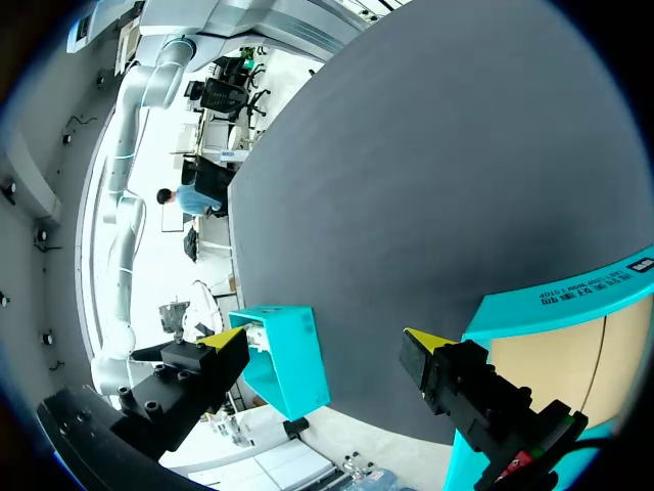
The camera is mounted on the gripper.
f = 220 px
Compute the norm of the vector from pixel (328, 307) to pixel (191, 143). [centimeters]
about 402.0cm

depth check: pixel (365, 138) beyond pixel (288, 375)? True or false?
false

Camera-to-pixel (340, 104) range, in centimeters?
about 42.9cm

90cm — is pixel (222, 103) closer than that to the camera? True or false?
false

